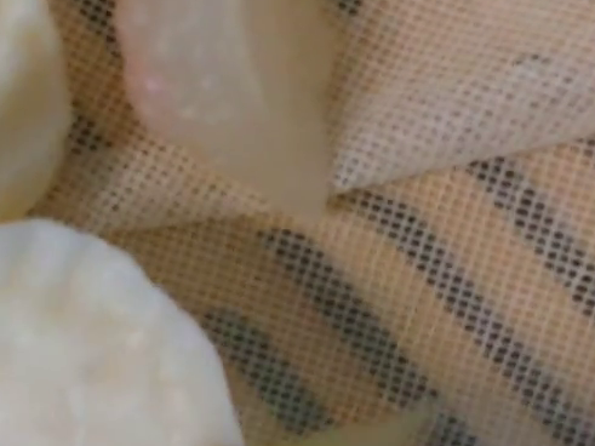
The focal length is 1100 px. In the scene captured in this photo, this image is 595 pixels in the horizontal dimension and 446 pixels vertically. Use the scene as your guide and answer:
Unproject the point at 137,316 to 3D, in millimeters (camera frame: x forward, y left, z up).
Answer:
(119, 18, -10)

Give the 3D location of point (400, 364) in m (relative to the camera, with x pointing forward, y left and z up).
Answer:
(0.140, -0.013, -0.018)

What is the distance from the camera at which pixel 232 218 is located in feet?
0.45

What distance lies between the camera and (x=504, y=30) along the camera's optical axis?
0.13m

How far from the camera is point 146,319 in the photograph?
119 mm

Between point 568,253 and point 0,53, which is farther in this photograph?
point 568,253

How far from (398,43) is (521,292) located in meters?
0.04

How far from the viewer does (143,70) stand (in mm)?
126

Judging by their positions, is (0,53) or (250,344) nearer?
(0,53)

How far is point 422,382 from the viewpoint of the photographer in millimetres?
140

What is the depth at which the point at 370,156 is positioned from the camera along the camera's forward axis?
0.13 meters

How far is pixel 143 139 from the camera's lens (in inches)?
5.22

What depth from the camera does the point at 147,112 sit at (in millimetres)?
127

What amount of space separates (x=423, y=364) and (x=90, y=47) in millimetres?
57

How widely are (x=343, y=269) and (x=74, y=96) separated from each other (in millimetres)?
39

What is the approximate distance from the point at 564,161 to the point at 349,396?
0.04 meters

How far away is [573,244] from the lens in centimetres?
14.0

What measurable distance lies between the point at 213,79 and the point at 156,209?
18mm

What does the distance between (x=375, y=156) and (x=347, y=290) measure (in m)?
0.02

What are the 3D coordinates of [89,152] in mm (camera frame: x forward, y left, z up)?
(133, 25, 9)
